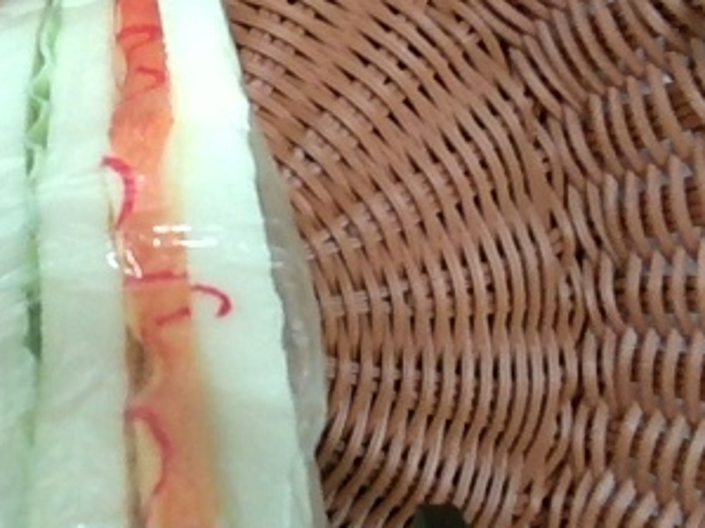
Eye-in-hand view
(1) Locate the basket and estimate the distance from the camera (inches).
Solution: (607,246), 9 in
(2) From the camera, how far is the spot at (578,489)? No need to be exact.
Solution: 9 in
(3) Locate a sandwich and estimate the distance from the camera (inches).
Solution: (123,411), 5 in
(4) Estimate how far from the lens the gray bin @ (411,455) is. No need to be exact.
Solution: I don't see any gray bin in this image.
